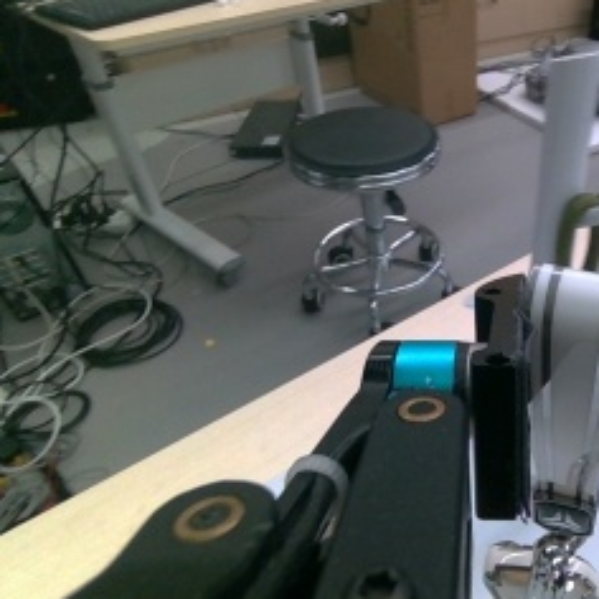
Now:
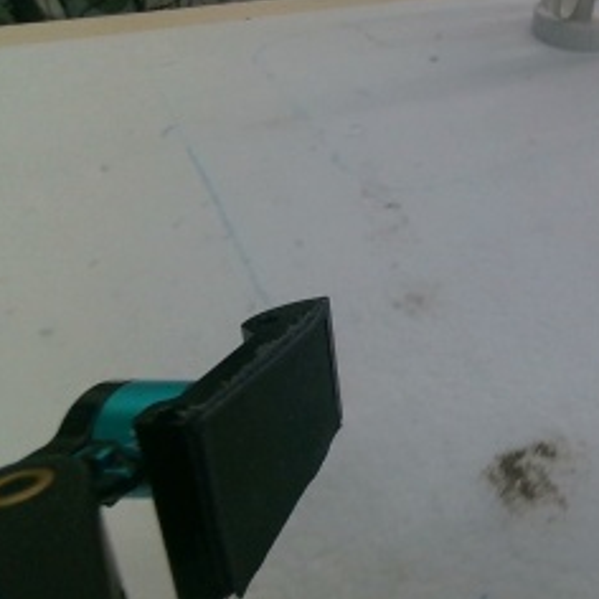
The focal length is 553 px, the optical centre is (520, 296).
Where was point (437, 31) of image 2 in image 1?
hidden
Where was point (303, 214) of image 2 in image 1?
out of view
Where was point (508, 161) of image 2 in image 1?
out of view
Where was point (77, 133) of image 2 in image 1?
out of view
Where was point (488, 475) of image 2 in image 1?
out of view
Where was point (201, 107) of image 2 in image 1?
out of view
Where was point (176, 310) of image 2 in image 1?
out of view
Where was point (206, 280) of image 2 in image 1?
out of view
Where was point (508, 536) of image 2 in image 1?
out of view
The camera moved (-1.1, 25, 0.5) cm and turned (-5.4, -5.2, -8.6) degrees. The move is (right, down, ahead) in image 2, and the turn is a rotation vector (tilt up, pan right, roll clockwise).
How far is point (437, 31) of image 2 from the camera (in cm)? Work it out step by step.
In image 1: hidden, so can't triangulate
Estimated depth ≈ 35.8 cm
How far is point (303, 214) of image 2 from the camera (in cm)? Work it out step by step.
In image 1: out of view, so can't triangulate
Estimated depth ≈ 22.3 cm
